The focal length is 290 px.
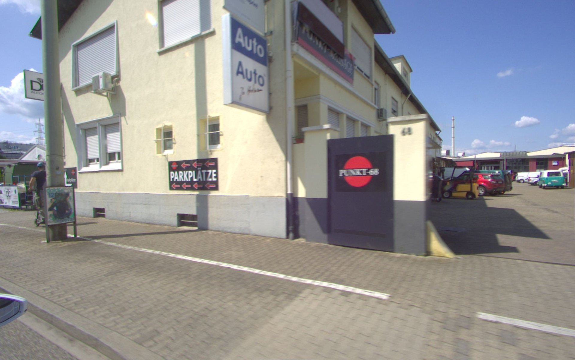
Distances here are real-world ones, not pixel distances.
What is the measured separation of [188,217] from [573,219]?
42.0 ft

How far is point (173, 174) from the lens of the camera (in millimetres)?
8448

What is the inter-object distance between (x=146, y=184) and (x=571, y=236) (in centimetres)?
1132

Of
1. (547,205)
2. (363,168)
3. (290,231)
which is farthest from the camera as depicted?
(547,205)

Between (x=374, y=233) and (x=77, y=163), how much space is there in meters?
11.8

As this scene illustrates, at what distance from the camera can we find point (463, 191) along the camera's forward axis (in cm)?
1888

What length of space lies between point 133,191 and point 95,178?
99.5 inches

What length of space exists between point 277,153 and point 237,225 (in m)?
1.99

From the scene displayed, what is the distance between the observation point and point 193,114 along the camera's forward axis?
7989mm

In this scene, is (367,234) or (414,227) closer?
(414,227)

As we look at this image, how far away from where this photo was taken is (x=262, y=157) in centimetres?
678

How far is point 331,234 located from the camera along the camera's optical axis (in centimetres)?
585

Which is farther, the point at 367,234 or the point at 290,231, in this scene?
the point at 290,231

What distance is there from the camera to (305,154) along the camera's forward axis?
618cm

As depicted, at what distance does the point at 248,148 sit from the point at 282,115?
1.17m

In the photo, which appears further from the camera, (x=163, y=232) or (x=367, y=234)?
(x=163, y=232)

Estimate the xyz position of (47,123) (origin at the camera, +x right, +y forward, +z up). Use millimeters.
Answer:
(-5739, 7030, 1419)

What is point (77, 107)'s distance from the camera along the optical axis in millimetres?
11495

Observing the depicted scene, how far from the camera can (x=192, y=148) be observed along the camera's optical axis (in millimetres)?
8042

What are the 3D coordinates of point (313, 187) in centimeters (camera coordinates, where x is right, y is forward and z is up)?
(52, 608, -4)

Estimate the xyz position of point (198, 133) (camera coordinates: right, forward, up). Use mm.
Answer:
(-2414, 7904, 1342)

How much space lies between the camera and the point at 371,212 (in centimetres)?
538

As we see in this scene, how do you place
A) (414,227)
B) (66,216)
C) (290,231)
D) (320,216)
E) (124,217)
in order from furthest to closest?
(124,217) > (66,216) > (290,231) > (320,216) > (414,227)
